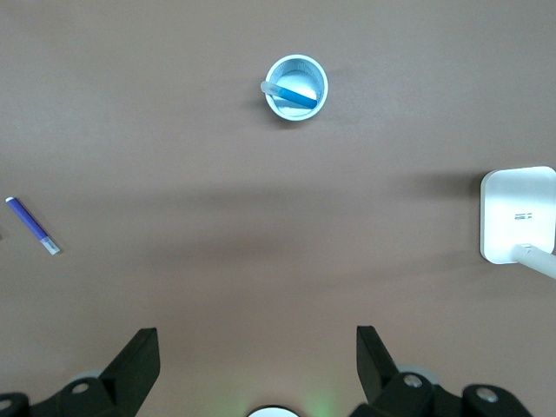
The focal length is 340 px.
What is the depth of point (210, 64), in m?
0.566
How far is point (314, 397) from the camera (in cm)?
69.2
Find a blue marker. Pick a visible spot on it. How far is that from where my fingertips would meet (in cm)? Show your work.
Where the fingertips would meet: at (257, 332), depth ≈ 16.4 cm
Blue marker: at (26, 217), depth ≈ 63.0 cm
Ahead = object depth - fingertip depth = 63.0 - 16.4 = 46.6 cm
Right of the fingertips ≈ -46.9 cm
Down from the fingertips ≈ -4.5 cm
Total distance = √(ahead² + right² + down²) = √(46.6² + (-46.9)² + (-4.5)²) = 66.3 cm
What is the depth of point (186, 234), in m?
0.631
